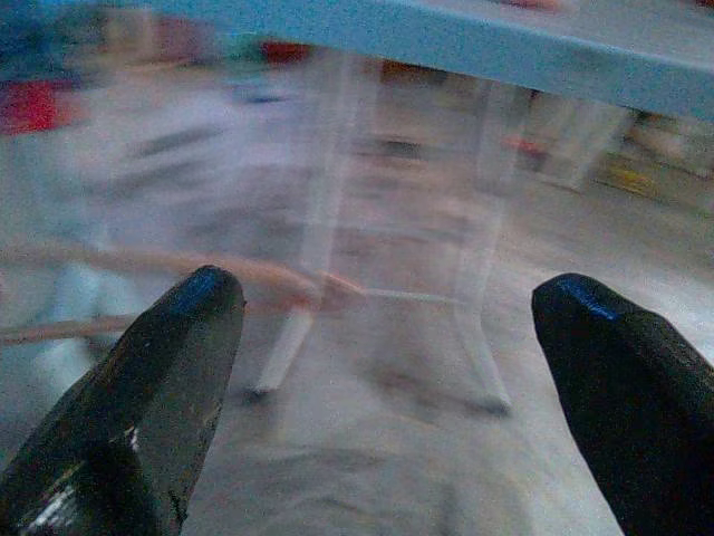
[request] What's the range from the camera to the surface at (186, 294)? Answer in cm.
[reply] 8.2 centimetres
[request] What's the range from the camera to the surface at (150, 371)? Answer in cm.
[reply] 6.3 centimetres
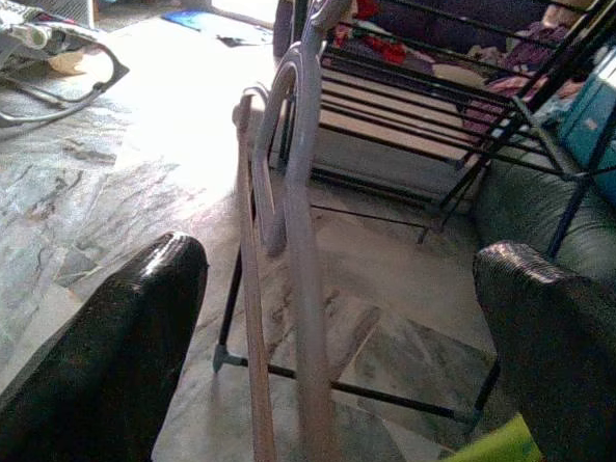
[request] What's the range from the camera to the surface at (466, 380)? Answer in cm.
[reply] 92.5 centimetres
[request] What's the range from the camera to the surface at (0, 38)? Answer in cm.
[reply] 113.3 centimetres
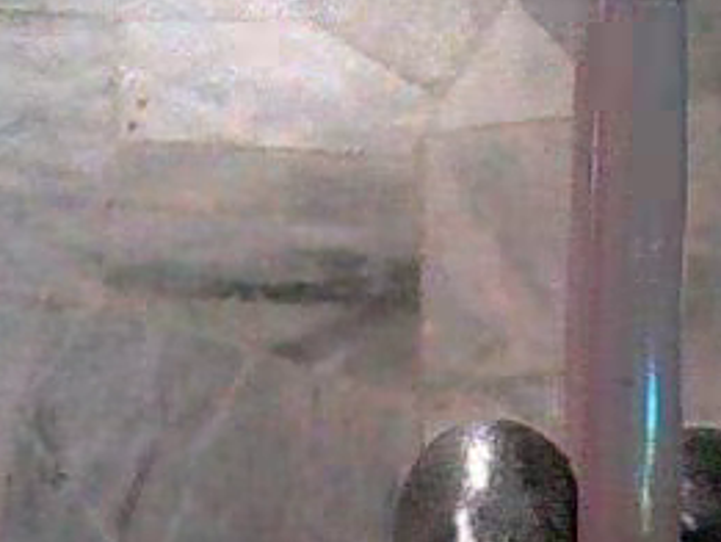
[request] What's the range from the camera to the surface at (128, 474)? Answer in cm.
[reply] 82.0 centimetres
[request] What's the range from the camera to the surface at (435, 87)? Answer in cm.
[reply] 98.6 centimetres
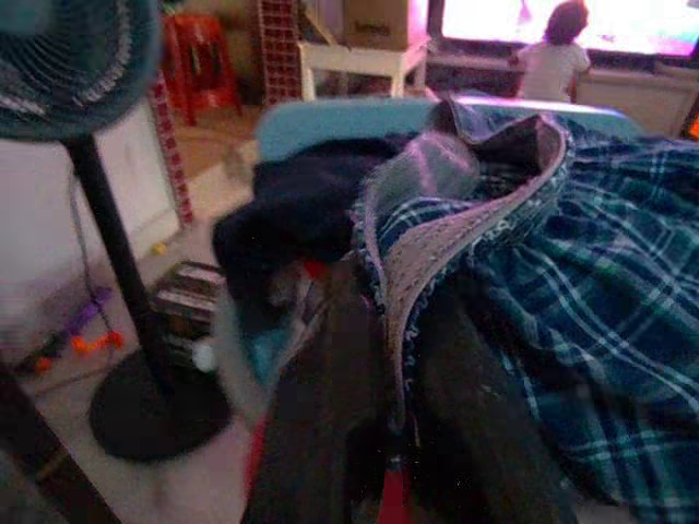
[request] What's the range from the camera to the surface at (383, 278)? Answer in cm.
[reply] 7.5 centimetres
[request] What's the range from the camera to the surface at (425, 414)? Answer in cm.
[reply] 6.0 centimetres
